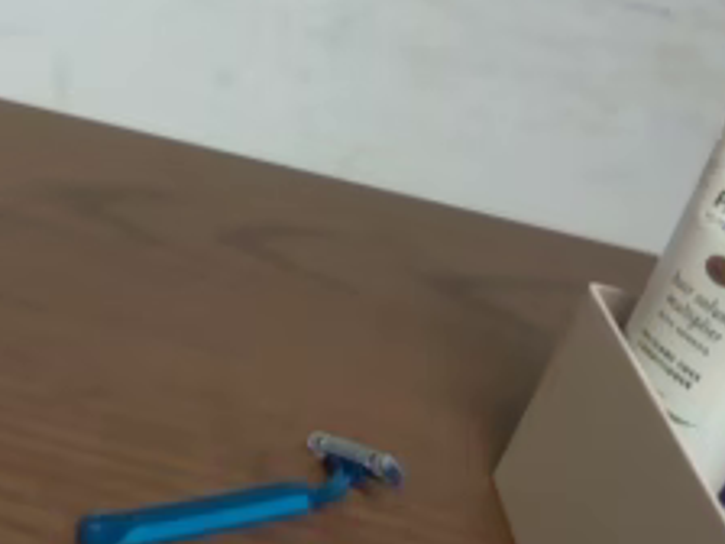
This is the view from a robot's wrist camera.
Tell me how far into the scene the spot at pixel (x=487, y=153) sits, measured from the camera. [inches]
25.2
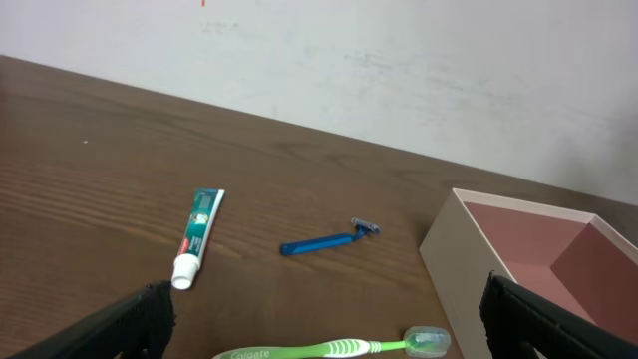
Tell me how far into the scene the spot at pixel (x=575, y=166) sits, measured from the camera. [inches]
25.7
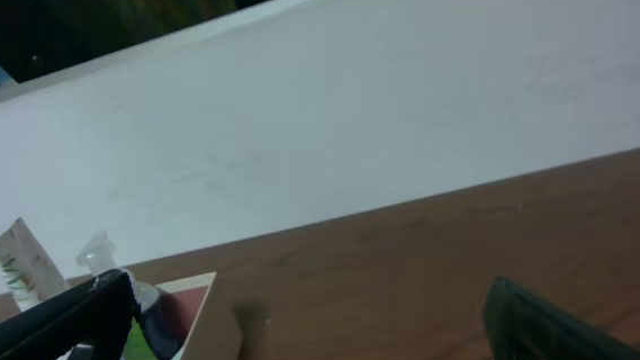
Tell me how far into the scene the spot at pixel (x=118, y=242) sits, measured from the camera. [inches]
26.7
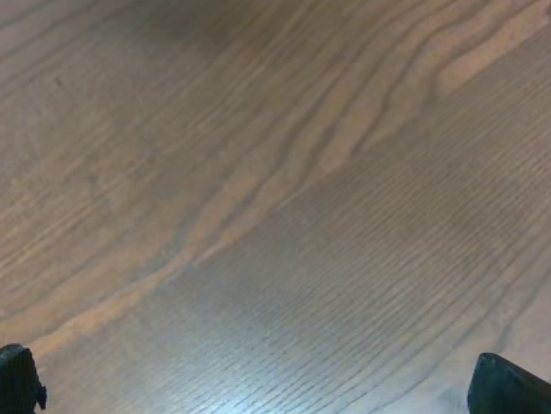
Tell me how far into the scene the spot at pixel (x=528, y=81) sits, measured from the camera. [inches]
13.8
